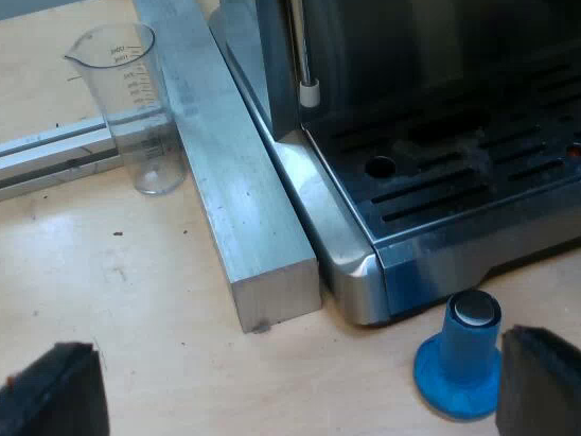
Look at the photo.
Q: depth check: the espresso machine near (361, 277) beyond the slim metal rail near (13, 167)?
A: no
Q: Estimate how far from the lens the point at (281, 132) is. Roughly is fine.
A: ~42 centimeters
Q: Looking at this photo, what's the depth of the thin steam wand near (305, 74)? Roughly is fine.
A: ~39 centimeters
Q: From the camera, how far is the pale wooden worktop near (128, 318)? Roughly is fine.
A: ~40 centimeters
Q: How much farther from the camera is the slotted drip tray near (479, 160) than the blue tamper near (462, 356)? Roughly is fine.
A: ~8 centimeters
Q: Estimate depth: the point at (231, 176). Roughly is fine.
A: ~41 centimeters
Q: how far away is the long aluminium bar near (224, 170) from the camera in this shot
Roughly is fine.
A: ~41 centimeters
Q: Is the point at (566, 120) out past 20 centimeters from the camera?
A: yes
